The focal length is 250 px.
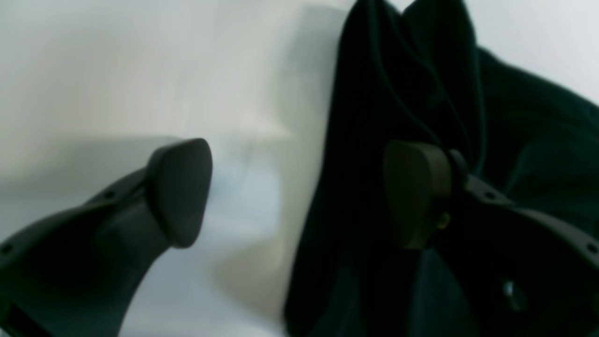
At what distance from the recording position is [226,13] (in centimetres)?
14.0

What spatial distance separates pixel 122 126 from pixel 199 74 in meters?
0.045

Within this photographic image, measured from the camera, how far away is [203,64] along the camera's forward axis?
134mm

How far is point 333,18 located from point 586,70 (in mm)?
202

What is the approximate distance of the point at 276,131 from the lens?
139 mm

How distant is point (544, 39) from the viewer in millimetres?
185

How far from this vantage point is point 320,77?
145mm

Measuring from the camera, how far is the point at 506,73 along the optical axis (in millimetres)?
153

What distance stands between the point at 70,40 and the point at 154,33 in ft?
0.122

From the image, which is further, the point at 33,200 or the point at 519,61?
the point at 519,61

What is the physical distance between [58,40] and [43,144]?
0.050 m

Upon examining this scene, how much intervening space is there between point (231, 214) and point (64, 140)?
83 mm

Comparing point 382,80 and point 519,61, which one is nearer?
point 382,80

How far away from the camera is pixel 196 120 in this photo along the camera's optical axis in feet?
0.427

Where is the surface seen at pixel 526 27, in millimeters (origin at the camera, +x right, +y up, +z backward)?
(162, 105, -182)

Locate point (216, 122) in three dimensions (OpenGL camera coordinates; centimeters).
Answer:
(-4.6, 2.5, -13.3)

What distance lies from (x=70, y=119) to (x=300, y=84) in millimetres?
113

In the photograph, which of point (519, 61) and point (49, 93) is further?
point (519, 61)

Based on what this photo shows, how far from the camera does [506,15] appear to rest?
17.9 centimetres

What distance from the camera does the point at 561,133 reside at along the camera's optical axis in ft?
0.490

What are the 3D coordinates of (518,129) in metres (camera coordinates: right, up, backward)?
(0.122, 0.024, -0.143)
